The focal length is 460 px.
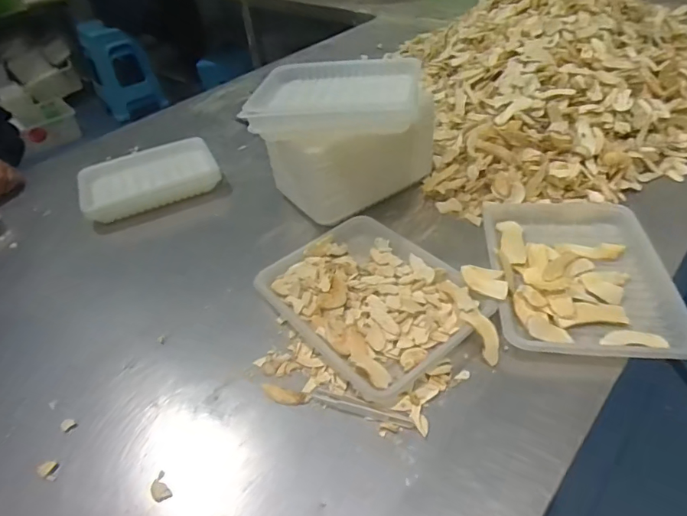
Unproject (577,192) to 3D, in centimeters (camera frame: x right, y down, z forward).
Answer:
(35.7, -10.0, 69.3)

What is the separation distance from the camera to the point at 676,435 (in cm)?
131.6

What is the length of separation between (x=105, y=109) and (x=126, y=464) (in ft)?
7.16

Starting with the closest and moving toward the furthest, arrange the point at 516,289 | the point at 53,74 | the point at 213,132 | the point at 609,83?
the point at 516,289, the point at 609,83, the point at 213,132, the point at 53,74

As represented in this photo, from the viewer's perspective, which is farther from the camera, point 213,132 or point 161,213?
point 213,132

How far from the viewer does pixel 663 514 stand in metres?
1.30

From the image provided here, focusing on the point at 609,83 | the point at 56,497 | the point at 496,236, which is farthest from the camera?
the point at 609,83

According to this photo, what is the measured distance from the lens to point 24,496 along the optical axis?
0.46 meters

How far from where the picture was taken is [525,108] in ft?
2.38

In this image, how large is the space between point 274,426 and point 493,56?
75.0 centimetres

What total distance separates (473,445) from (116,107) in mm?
2381

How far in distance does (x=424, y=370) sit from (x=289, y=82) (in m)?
0.47

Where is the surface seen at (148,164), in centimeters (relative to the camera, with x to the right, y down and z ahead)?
(-35.0, -16.6, 81.5)

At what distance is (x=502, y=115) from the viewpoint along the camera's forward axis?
0.74m

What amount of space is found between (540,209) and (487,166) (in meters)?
0.11

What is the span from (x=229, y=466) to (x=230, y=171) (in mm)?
547

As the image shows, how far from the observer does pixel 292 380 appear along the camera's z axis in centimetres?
52.8

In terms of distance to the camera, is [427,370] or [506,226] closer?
[427,370]

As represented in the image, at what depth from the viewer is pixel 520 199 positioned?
2.267 ft

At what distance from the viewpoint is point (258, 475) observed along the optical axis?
1.482ft

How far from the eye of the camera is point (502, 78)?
31.13 inches

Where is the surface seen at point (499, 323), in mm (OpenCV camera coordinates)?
(184, 77, 537)

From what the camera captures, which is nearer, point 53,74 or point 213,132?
point 213,132
